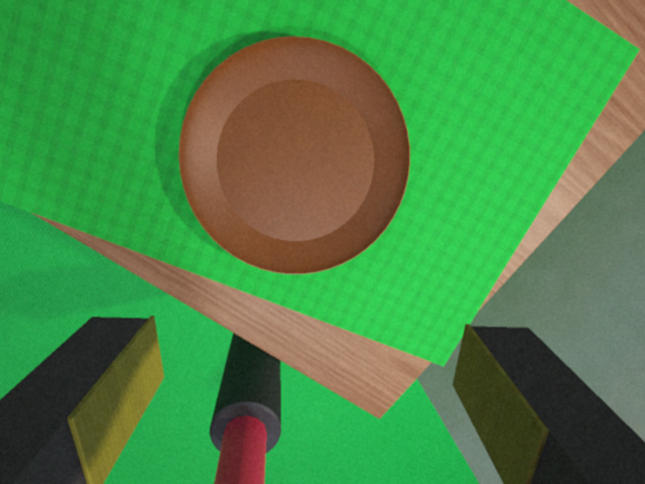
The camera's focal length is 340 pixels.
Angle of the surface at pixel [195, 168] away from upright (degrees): 55
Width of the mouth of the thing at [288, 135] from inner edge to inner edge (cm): 22.6
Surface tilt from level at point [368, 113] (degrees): 30
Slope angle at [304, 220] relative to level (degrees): 0
